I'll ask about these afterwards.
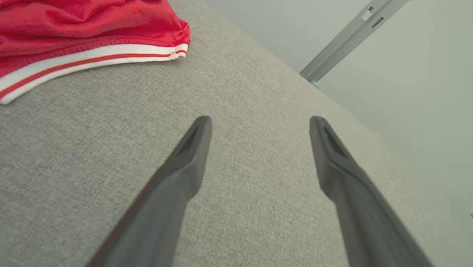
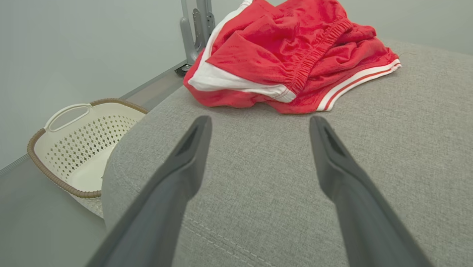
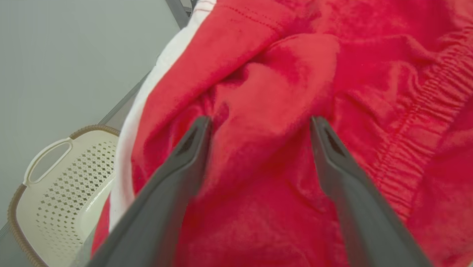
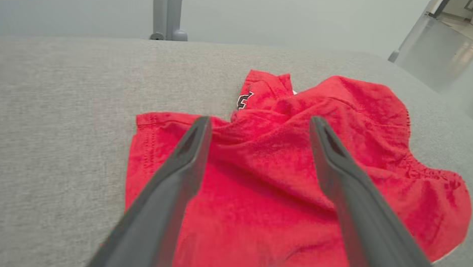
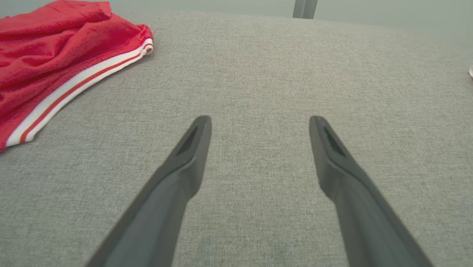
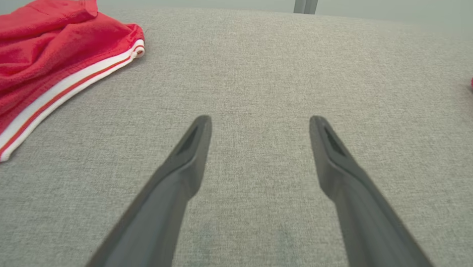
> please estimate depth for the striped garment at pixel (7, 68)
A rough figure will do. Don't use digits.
Seven inches
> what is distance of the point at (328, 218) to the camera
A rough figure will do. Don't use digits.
Six inches
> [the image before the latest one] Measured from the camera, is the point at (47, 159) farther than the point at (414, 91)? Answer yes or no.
No
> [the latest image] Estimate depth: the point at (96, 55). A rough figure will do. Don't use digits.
Nine inches
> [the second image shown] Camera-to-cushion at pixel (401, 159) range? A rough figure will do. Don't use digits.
Nine inches
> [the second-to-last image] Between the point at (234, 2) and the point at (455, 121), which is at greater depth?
The point at (234, 2)
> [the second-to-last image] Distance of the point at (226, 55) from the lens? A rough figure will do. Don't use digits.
Eleven inches
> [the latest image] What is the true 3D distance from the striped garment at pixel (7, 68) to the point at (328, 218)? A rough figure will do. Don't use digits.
Nine inches
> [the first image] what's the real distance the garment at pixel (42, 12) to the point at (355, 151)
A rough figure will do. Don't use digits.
Fourteen inches
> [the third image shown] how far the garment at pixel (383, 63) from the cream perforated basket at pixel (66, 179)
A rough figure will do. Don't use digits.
Twenty-three inches
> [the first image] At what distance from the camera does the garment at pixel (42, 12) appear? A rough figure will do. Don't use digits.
Six inches
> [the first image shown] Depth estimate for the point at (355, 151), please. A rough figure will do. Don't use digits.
Fourteen inches
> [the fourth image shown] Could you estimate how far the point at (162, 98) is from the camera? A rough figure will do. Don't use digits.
Nine inches
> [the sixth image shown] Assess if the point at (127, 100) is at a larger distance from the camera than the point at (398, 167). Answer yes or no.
Yes
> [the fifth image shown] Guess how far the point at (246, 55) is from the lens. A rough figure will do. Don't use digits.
Eleven inches
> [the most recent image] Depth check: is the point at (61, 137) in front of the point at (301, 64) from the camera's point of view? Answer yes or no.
Yes
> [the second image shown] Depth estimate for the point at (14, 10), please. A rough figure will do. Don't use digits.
Nineteen inches
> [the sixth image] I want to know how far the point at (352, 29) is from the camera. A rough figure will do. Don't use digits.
Thirteen inches
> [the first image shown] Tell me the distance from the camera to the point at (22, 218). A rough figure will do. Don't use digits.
Five inches
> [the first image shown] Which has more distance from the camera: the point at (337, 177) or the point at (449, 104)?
The point at (449, 104)
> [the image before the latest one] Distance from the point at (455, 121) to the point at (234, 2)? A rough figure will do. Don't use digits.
Twenty-three inches
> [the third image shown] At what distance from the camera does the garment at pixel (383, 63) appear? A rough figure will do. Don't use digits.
Five inches
